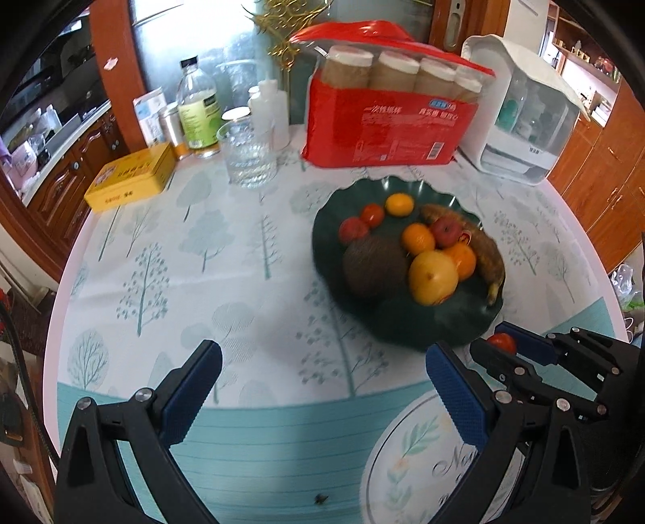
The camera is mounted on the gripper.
- Judging by depth only, is the point at (513, 214) nearer to the viewer than the point at (468, 312)? Answer yes or no.
- No.
- Judging by depth only, is the point at (296, 271) nearer to the viewer than the point at (439, 289)? Answer yes or no.
- No.
- Judging by depth only, is the point at (294, 284) nearer to the viewer than the point at (329, 469)? Answer yes or no.
- No.
